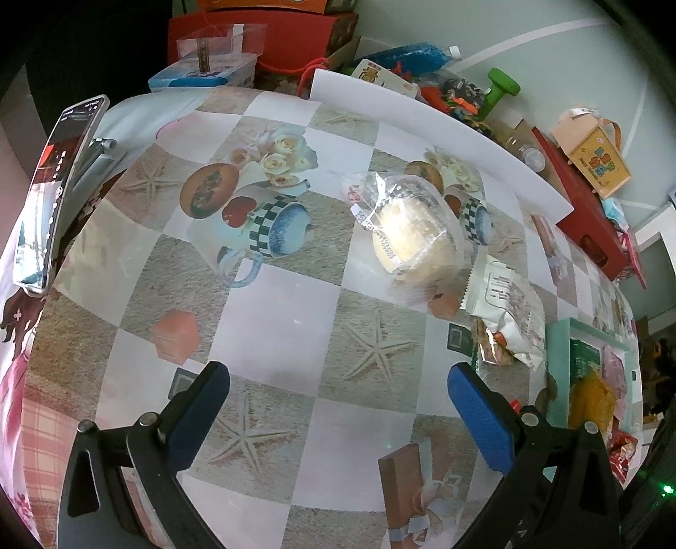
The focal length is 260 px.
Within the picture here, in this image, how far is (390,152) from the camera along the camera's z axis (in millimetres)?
204

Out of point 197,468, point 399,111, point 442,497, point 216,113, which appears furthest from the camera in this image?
point 399,111

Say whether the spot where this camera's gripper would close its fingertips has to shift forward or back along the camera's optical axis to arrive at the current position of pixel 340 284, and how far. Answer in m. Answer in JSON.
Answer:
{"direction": "forward", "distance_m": 0.028}

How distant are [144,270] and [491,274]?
223 mm

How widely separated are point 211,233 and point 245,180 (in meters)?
0.049

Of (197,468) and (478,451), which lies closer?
(197,468)

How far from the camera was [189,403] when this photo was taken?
2.86 inches

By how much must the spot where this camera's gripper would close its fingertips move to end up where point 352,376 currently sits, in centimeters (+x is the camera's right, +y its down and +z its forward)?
(0.9, 1.3, 0.9)

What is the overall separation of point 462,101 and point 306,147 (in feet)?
1.239

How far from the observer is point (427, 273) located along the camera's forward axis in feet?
0.477

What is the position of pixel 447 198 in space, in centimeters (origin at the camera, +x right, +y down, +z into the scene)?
(9.9, -8.2, 20.6)

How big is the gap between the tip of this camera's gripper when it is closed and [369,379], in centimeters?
2.7

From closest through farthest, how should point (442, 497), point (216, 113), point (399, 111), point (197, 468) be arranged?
point (197, 468) < point (442, 497) < point (216, 113) < point (399, 111)

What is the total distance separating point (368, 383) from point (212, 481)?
107mm

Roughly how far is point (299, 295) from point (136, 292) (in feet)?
0.337

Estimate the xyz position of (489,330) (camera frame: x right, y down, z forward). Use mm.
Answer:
(102, 26, 151)

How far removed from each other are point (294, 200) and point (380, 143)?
10.4 cm

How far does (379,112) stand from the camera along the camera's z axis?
0.237 metres

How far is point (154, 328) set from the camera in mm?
121

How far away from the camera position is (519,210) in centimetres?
23.6

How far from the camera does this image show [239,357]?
0.129 meters

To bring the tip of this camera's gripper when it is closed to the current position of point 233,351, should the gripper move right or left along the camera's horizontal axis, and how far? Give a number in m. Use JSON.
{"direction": "left", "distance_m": 0.055}

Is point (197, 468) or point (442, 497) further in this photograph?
point (442, 497)

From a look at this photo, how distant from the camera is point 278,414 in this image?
0.123 meters

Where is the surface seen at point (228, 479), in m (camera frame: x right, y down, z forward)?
(-0.058, 0.101, 0.103)

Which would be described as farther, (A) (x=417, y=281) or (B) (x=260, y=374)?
(A) (x=417, y=281)

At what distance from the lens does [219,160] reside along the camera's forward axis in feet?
0.551
